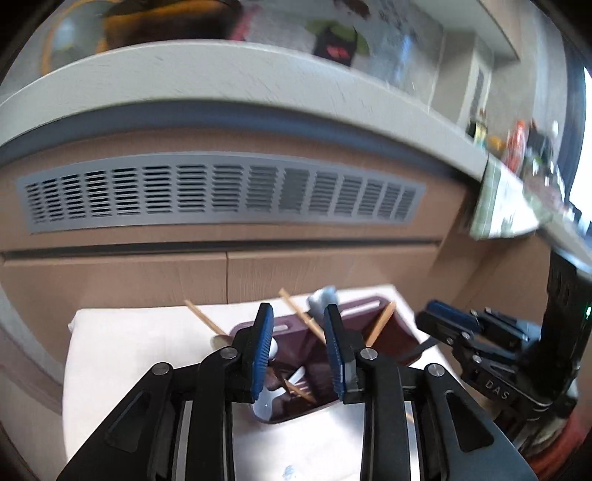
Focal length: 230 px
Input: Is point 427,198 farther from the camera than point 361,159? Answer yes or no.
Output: Yes.
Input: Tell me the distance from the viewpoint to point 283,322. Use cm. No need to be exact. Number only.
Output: 20
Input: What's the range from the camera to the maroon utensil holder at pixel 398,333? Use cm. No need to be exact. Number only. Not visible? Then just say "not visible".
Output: 23
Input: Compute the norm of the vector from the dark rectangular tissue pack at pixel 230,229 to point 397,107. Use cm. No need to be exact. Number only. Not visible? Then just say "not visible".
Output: not visible
